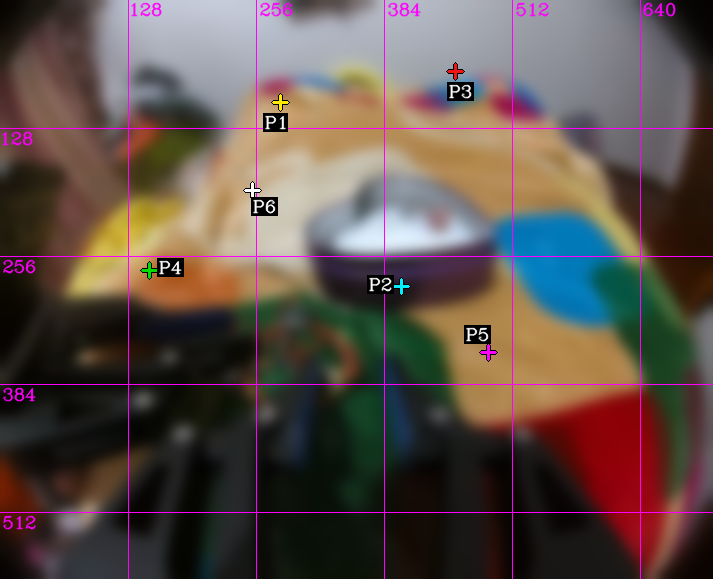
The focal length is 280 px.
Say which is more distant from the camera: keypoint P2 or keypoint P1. keypoint P1
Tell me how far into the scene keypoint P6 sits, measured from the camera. 26.2 centimetres
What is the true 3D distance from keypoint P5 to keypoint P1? 65.0 centimetres
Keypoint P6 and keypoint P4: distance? 13.6 centimetres
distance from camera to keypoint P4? 18.0 centimetres
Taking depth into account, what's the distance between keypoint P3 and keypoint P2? 136.2 centimetres
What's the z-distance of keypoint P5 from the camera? 11.0 centimetres
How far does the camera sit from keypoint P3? 88.4 centimetres
